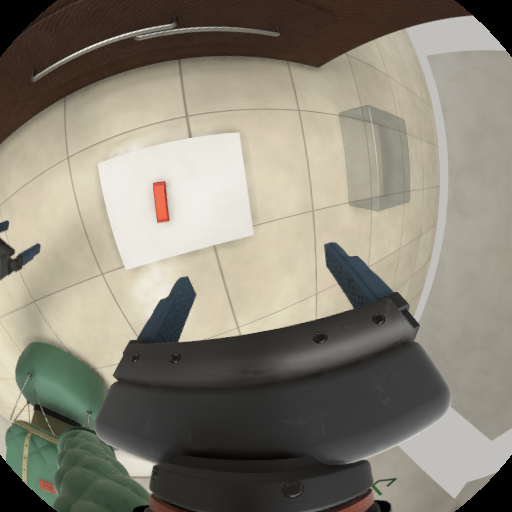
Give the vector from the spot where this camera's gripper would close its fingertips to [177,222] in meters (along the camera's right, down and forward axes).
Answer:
(-0.238, -0.114, 0.402)

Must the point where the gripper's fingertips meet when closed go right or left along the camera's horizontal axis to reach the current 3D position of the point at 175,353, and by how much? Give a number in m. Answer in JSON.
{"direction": "left", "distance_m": 0.030}

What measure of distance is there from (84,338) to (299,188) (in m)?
1.098

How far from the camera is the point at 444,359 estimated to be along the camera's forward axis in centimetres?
176.2

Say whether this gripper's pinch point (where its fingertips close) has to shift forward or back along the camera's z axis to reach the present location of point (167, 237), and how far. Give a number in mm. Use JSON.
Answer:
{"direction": "forward", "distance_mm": 404}

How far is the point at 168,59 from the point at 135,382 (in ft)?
2.576

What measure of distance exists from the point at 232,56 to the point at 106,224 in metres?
0.730

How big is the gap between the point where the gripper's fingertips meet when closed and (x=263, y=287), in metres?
0.657

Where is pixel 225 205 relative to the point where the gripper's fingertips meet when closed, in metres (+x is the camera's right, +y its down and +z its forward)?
(-0.096, -0.171, 0.442)

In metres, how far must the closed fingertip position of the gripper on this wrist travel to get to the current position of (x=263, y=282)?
0.645

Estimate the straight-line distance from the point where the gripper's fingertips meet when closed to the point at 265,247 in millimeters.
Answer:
590

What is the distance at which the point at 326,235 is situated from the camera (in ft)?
2.753

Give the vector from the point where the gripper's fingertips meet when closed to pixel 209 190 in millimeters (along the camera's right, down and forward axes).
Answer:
(-142, -211, 407)

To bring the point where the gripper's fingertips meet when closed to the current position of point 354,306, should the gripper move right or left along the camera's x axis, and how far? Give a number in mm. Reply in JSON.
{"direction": "right", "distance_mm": 55}

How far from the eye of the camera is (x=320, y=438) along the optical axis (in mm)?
27

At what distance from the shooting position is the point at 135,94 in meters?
0.380

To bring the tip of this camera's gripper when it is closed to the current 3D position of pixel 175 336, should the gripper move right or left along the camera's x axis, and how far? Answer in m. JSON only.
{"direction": "left", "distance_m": 0.052}

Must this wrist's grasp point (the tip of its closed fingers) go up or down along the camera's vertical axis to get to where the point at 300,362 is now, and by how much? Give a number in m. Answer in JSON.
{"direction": "down", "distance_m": 0.018}

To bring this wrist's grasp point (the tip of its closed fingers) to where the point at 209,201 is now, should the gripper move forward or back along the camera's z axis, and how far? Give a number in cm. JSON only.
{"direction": "forward", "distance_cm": 41.9}

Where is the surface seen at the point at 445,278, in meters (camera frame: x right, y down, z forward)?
(2.596, 0.308, 1.766)
